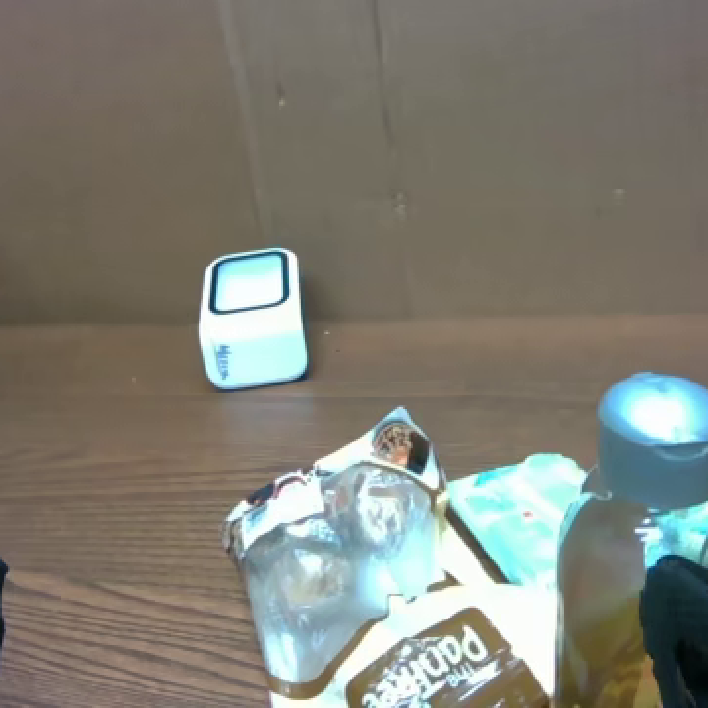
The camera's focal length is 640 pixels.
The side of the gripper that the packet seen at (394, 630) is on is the right.
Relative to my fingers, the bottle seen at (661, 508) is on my right.
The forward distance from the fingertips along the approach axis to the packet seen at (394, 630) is 5 inches.
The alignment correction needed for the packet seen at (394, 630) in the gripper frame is 1 inch to the right and 6 inches down.
